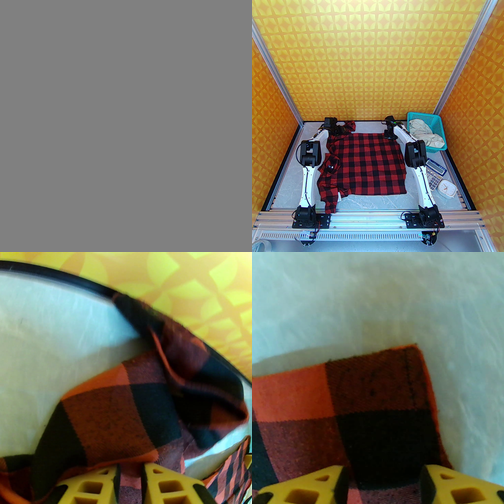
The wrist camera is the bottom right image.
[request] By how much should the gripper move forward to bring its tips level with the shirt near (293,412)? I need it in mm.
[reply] 8 mm
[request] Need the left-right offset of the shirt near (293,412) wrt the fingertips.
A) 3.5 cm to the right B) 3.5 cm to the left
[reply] B) 3.5 cm to the left
